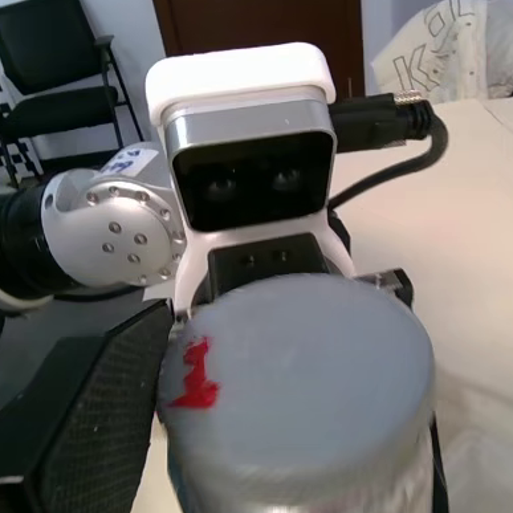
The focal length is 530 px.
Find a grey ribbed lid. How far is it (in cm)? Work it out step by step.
Pixel: (318, 362)
Opposite edges: (161, 386), (432, 386)
Size in the image = 432 - 161 = 271 px
Real size: about 4.7 cm
Depth = focal length * real size / size in the image = 530 * 4.7 / 271 = 9.2 cm
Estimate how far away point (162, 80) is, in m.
0.13
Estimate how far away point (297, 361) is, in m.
0.09
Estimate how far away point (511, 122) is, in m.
0.65
